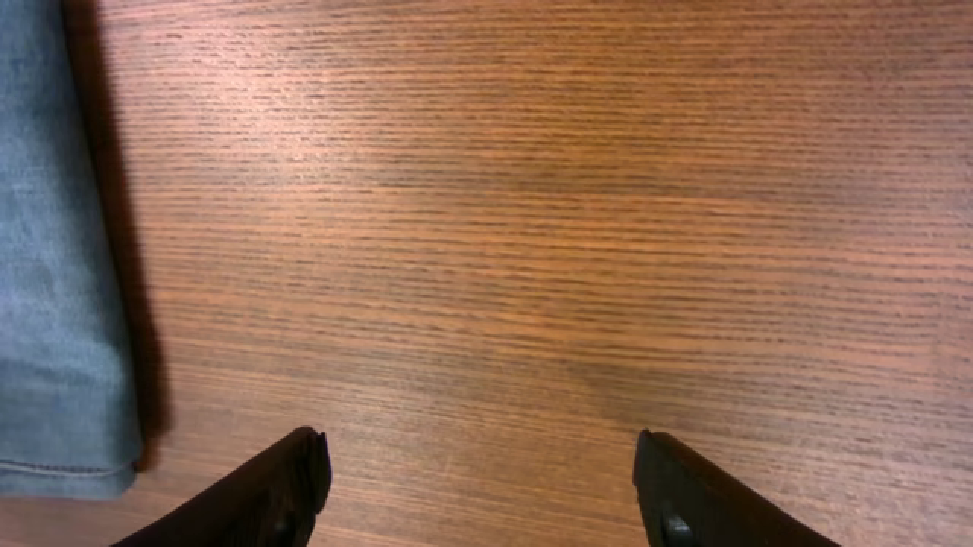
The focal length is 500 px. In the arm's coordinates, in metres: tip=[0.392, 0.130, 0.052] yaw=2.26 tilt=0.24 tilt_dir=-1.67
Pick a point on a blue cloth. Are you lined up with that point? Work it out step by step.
Blue cloth: at (69, 417)
Where the gripper would land: (517, 333)
Offset right in the picture ~ -0.183 m
Offset up in the picture ~ -0.050 m
Picture right, in the arm's axes = (cos(yaw), sin(yaw)) = (cos(2.26), sin(2.26)) = (-0.636, 0.772)
Picture up, in the arm's axes = (-sin(yaw), cos(yaw)) = (-0.772, -0.636)
Move = offset right * picture right + offset up * picture up = -0.183 * (-0.636, 0.772) + (-0.050) * (-0.772, -0.636) = (0.155, -0.109) m
New position = tip + move = (0.392, 0.130) + (0.155, -0.109) = (0.547, 0.021) m
Length of the move = sqrt(0.155**2 + (-0.109)**2) = 0.189 m
Lined up (within 0.02 m)? 0.189 >= 0.02, so no
